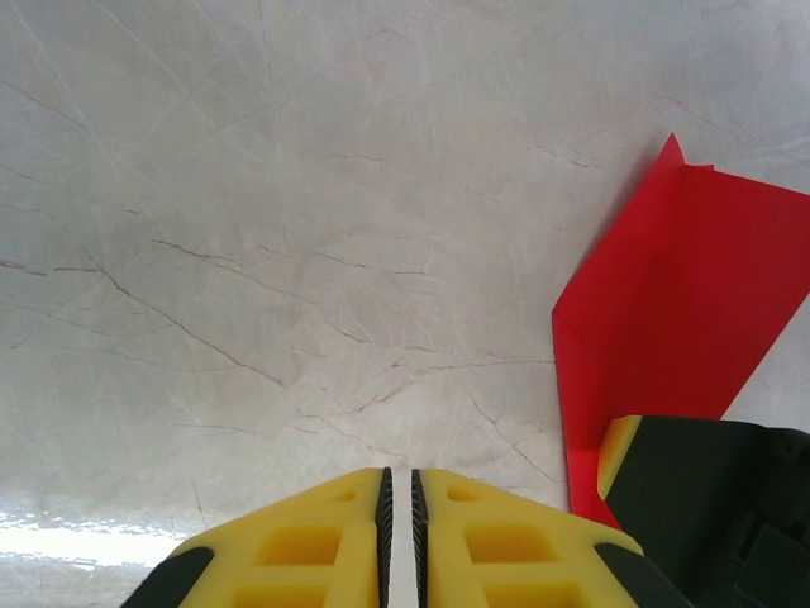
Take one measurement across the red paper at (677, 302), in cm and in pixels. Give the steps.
Real size ≈ 13.8 cm
Edge pixels: (567, 462), (761, 183)
Apparent size = sqrt((761 - 567)^2 + (462 - 183)^2) = 340 px
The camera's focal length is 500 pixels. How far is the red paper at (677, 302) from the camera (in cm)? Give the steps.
Depth = focal length * real size / apparent size = 500 * 13.8 / 340 = 20.3 cm
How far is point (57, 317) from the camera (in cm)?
12.7
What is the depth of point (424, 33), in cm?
16.5
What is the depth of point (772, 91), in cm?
25.1
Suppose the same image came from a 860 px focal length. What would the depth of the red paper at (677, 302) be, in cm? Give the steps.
Depth = focal length * real size / apparent size = 860 * 13.8 / 340 = 34.9 cm
